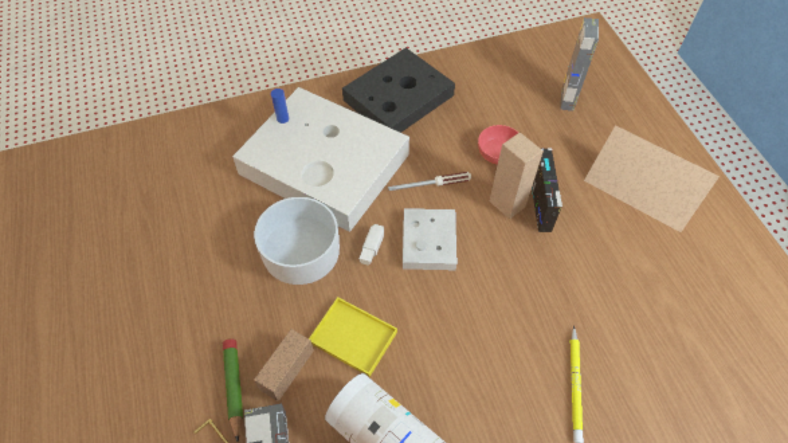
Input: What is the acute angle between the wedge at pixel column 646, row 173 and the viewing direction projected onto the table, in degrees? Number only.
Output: 53
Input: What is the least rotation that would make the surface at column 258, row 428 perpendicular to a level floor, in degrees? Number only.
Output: 90
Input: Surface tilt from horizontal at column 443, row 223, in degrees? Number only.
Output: 0
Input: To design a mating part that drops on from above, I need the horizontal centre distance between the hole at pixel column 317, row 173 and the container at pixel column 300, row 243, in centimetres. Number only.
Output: 11
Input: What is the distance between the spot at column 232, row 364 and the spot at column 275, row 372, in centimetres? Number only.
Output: 6
